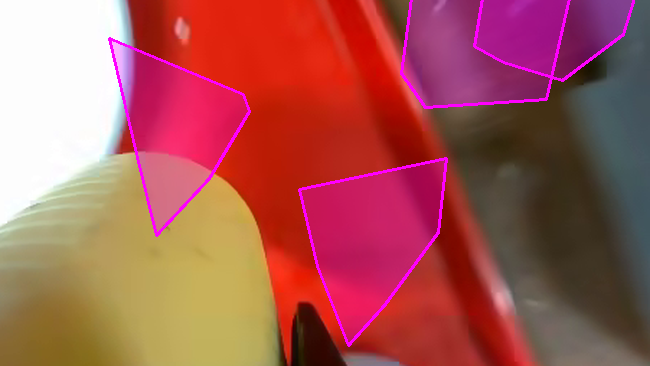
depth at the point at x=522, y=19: 216 millimeters.
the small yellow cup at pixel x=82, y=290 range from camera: 52 millimeters.
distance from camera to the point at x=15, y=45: 170 millimeters.
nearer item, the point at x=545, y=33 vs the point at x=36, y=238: The point at x=36, y=238.
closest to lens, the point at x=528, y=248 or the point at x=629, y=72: The point at x=629, y=72.
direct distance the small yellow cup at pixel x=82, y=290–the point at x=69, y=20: 160 millimeters.
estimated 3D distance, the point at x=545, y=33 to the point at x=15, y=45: 228 millimeters.
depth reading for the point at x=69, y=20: 172 millimeters.
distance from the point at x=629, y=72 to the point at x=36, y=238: 201 millimeters.
